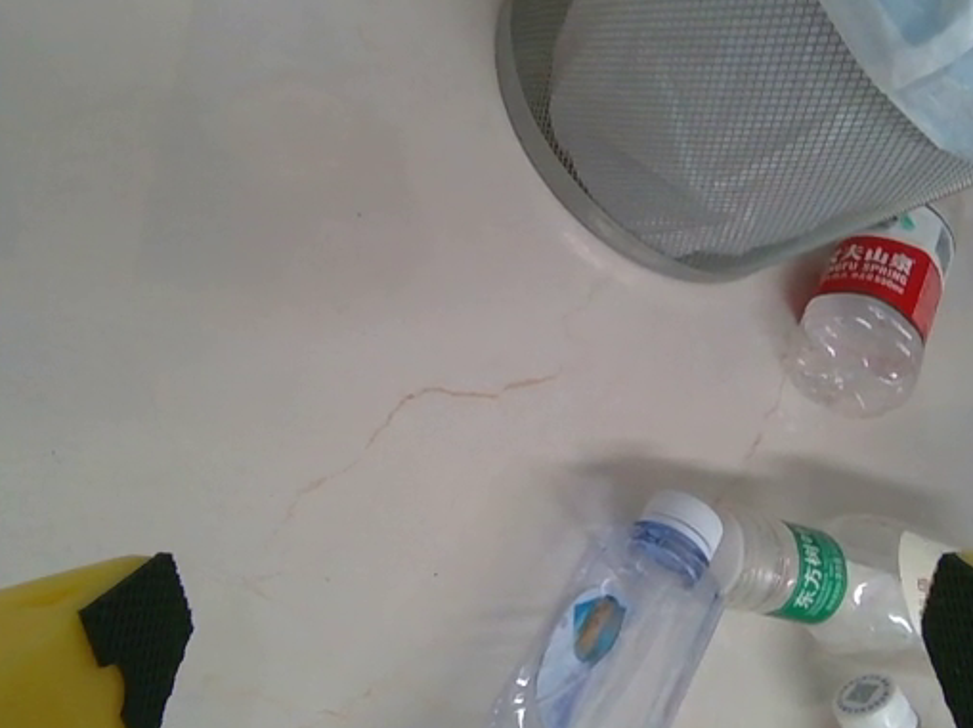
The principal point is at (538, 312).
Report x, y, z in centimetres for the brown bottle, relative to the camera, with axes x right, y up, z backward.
[14.0, -16.9, -30.7]
